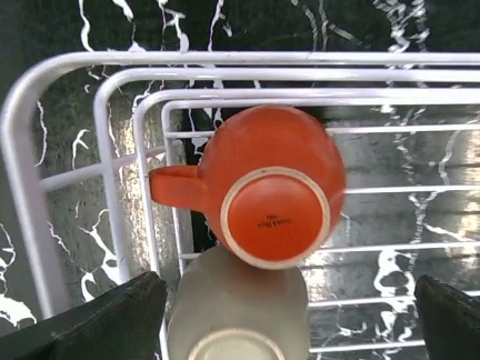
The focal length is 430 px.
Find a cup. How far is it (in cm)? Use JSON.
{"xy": [238, 323], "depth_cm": 16.7}
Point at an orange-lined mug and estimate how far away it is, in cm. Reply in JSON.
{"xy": [268, 182], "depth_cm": 14.5}
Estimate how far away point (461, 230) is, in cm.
24.9
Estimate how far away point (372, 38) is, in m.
0.212
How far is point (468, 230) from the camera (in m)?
0.250
